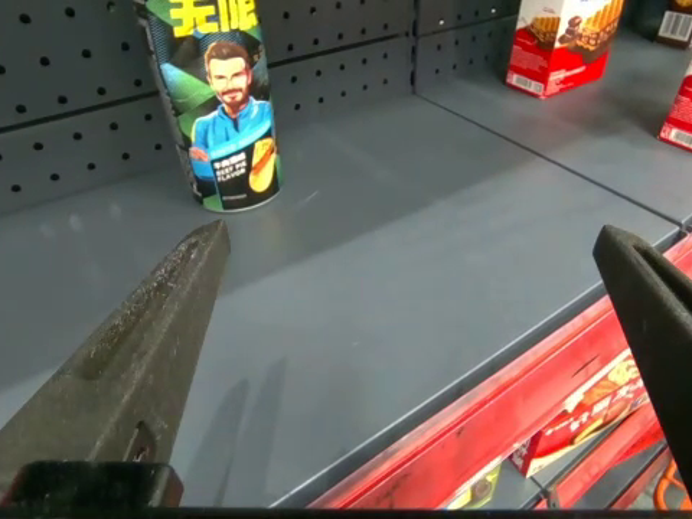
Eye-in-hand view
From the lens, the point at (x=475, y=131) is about 429 mm away.
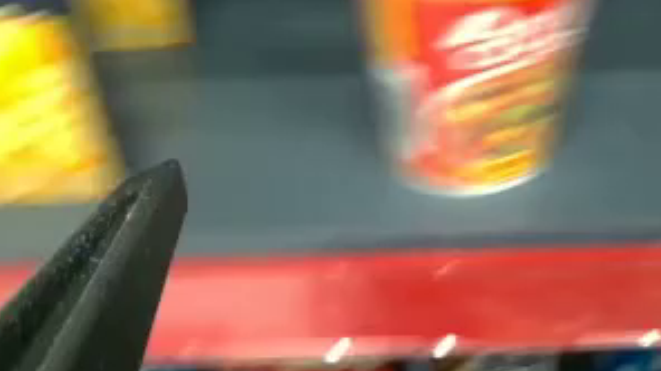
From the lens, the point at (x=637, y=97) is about 364 mm away.
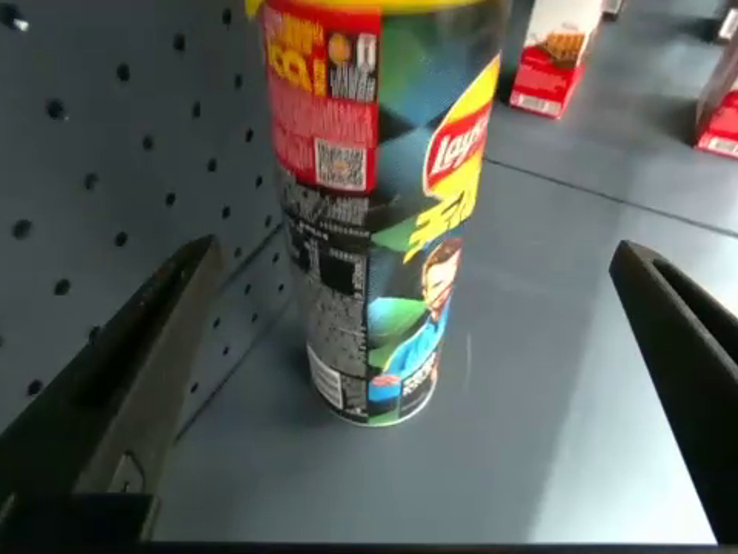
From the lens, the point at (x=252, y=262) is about 256 mm away.
